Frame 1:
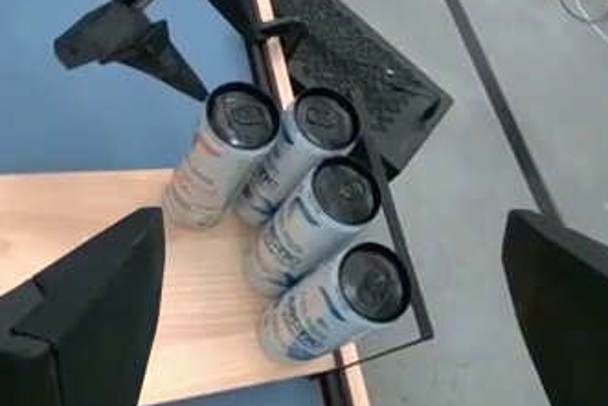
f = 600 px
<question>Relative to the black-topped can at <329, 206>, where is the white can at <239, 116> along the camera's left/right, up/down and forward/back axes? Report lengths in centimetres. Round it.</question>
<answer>Left: 6 centimeters; up: 6 centimeters; forward: 1 centimeter.</answer>
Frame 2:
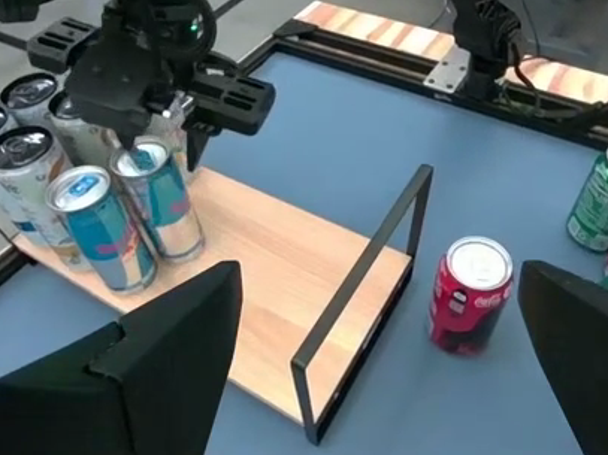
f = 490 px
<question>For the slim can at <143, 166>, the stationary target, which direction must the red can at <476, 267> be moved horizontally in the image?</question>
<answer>Left.</answer>
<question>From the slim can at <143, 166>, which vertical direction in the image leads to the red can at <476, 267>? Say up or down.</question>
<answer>Down.</answer>
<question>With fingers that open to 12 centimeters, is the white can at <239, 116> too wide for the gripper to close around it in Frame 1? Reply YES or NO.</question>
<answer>NO.</answer>
